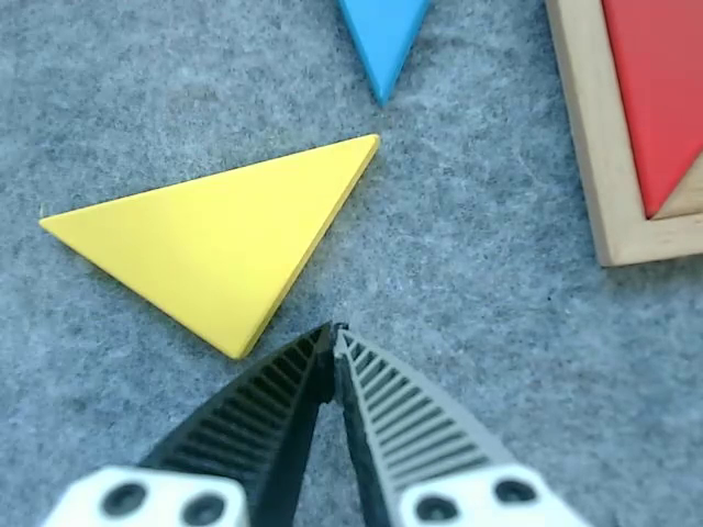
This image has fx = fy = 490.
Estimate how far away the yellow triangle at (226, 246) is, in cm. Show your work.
True size ≈ 4.5 cm
Edges: (208, 175), (252, 348)
Apparent size = sqrt((252 - 208)^2 + (348 - 175)^2) = 179 px
Distance = focal length * true size / apparent size = 490 * 4.5 / 179 = 12.3 cm
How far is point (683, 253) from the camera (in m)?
0.114
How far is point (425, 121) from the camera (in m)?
0.129
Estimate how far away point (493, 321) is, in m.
0.125
